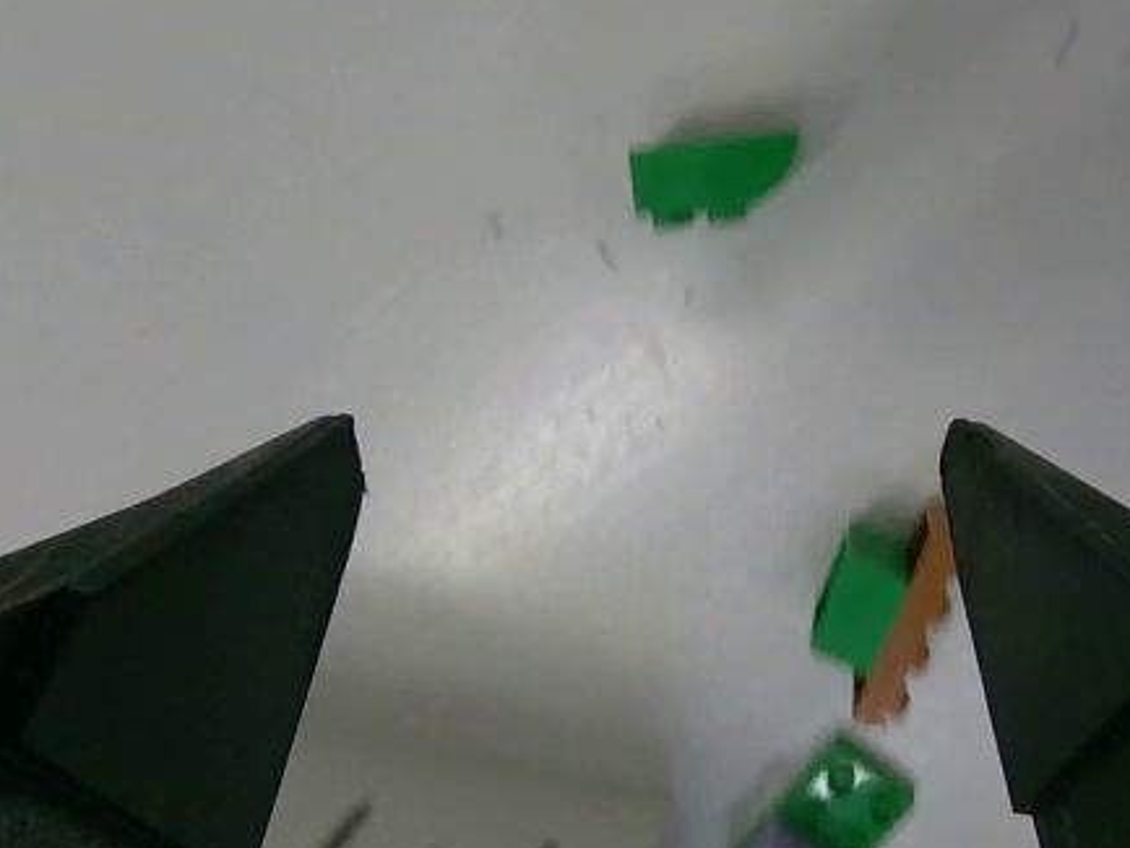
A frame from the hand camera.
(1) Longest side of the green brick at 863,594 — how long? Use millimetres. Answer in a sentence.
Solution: Physically, the green brick at 863,594 is about 39 mm in length.
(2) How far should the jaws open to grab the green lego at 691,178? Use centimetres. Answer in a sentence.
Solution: To grasp the green lego at 691,178, the gripper must open about 2.4 cm.
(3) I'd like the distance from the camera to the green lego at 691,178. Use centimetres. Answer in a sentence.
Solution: The green lego at 691,178 sits 28.3 cm from the camera.
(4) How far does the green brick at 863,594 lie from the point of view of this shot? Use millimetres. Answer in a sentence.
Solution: The green brick at 863,594 sits 291 mm from the camera.
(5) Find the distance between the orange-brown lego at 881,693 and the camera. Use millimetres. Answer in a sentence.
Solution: From where the picture was taken, the orange-brown lego at 881,693 is about 294 mm away.
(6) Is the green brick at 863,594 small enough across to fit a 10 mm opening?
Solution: no
